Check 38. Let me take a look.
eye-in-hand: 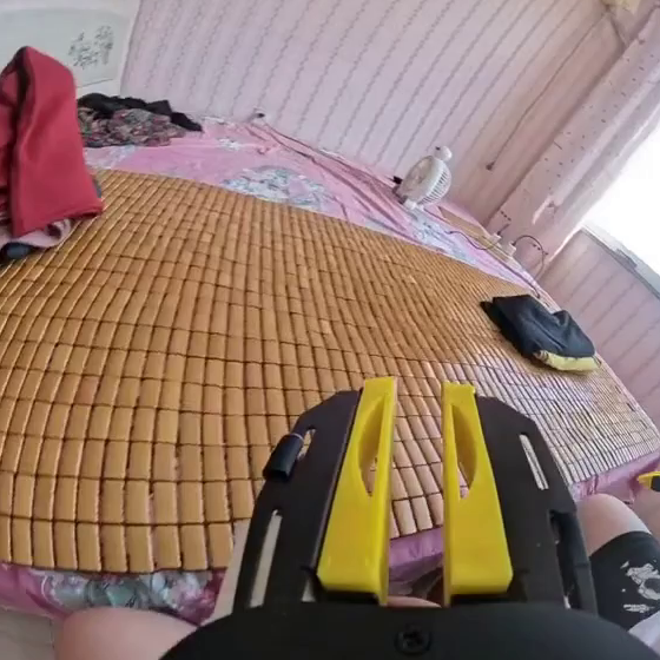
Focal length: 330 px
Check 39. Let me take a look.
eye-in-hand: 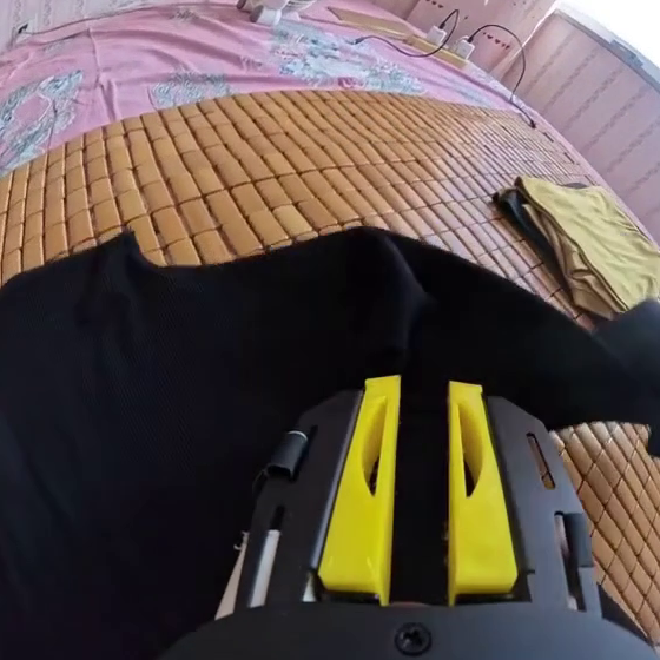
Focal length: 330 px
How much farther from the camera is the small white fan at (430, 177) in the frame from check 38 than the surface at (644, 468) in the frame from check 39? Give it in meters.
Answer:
1.176
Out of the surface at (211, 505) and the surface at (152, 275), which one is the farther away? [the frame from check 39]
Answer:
surface at (152, 275)
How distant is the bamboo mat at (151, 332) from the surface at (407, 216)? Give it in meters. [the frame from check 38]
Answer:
1.205
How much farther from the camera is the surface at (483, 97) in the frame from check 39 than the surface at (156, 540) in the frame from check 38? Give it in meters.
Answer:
0.463
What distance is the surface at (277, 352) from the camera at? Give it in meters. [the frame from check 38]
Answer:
0.488
